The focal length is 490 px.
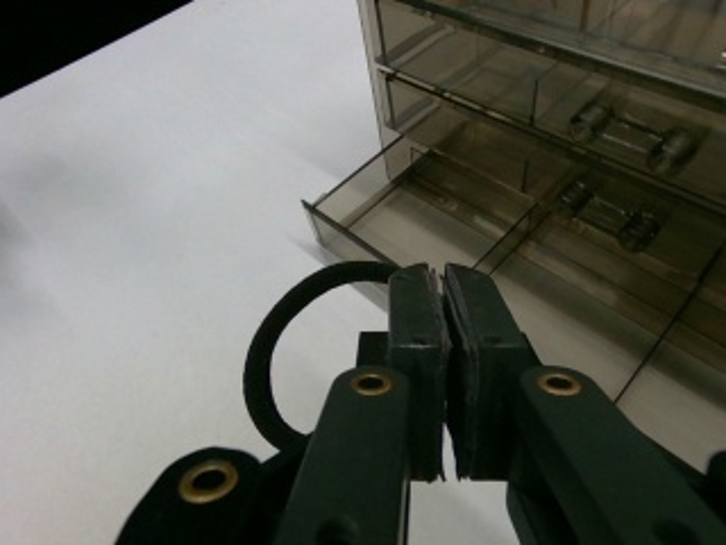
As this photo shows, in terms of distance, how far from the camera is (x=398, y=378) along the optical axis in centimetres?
7.1

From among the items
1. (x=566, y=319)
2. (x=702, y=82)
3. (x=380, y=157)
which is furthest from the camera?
(x=380, y=157)

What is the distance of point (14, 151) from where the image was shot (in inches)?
14.05

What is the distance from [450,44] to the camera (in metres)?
0.177

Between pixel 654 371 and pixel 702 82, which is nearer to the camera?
pixel 702 82

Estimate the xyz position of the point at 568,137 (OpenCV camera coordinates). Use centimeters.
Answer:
(7.0, -4.6, 16.3)

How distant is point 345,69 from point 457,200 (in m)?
0.158

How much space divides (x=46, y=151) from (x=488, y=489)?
0.355 metres

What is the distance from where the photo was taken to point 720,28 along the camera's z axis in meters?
0.118

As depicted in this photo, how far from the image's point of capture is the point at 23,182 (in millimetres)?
333

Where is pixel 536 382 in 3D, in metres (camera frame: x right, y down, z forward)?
(0.025, 0.016, 0.068)

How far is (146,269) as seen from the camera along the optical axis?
0.870 ft

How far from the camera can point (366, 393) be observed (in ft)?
0.224

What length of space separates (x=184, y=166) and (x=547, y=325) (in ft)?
0.772

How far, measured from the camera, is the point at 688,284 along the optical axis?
0.168 meters

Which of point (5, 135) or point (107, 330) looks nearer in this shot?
point (107, 330)

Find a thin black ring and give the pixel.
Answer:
[293, 341]

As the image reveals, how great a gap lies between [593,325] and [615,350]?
1.3 cm
